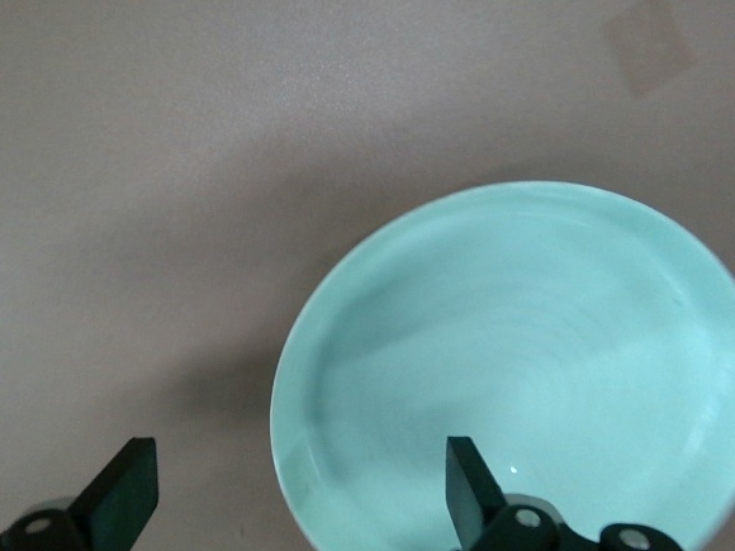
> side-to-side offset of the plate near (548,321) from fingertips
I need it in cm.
9.3 cm to the right to line up with the plate.
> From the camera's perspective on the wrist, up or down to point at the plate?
Head up to aim at the plate.
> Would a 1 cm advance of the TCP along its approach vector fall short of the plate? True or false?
True.
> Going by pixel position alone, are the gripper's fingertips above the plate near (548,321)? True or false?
False.
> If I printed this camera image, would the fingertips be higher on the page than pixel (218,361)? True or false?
False.
